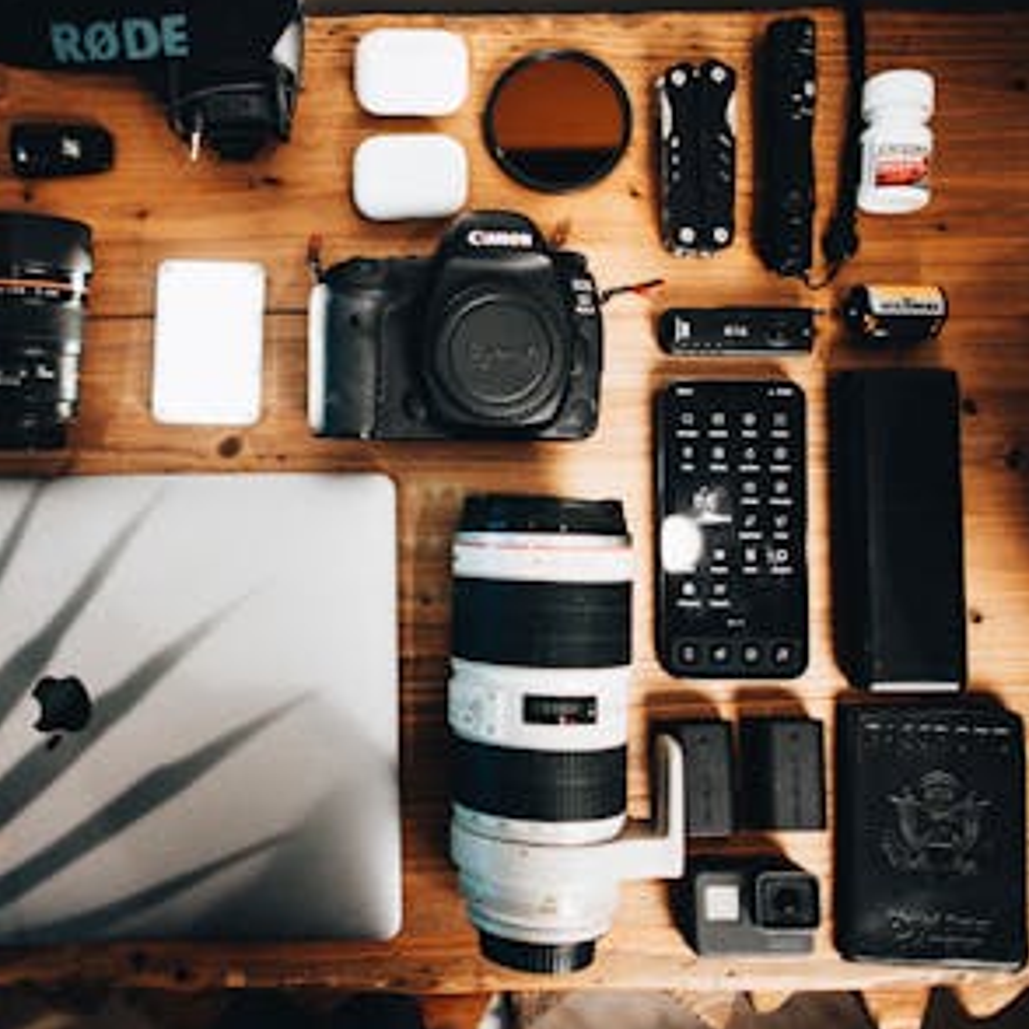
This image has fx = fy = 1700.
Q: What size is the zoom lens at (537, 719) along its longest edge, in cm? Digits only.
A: 21.3
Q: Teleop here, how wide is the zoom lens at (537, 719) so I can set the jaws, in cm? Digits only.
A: 7.9
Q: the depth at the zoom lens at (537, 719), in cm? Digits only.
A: 76.3
